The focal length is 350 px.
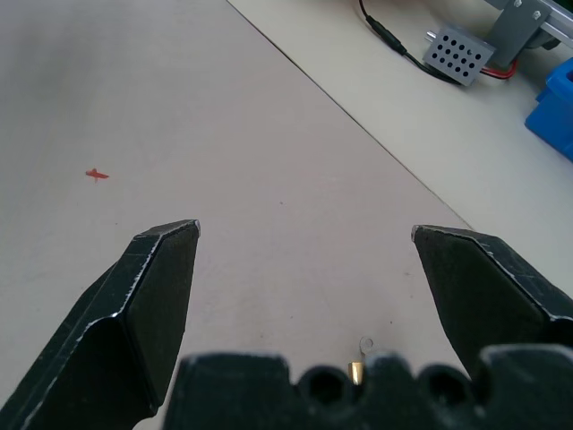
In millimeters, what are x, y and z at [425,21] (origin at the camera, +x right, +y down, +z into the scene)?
(180, -243, 449)

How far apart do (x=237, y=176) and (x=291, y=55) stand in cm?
16.8

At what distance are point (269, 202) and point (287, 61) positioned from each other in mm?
175

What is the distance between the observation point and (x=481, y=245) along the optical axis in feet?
0.238

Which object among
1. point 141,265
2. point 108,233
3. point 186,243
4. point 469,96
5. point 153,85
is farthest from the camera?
point 469,96

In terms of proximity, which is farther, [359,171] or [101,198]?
[359,171]

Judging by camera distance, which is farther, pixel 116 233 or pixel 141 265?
pixel 116 233

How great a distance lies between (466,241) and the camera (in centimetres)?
7.7

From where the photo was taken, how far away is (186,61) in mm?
334

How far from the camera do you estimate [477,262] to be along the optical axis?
0.072 metres

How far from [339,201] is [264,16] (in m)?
0.247

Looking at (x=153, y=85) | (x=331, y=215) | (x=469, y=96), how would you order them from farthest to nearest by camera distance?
(x=469, y=96) → (x=153, y=85) → (x=331, y=215)

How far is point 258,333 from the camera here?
0.213m

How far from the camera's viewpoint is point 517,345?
2.45 inches

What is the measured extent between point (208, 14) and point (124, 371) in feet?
1.316

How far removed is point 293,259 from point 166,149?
0.130m

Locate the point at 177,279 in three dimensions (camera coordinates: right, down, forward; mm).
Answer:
(-25, 15, 82)

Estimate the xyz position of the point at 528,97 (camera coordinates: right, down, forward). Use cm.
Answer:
(28.2, -13.3, 40.7)

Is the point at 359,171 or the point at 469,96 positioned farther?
the point at 469,96

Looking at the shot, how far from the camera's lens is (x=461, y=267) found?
0.079 metres

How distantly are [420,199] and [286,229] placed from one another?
0.400ft

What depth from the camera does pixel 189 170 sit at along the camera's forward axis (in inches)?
10.54

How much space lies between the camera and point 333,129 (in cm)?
32.2
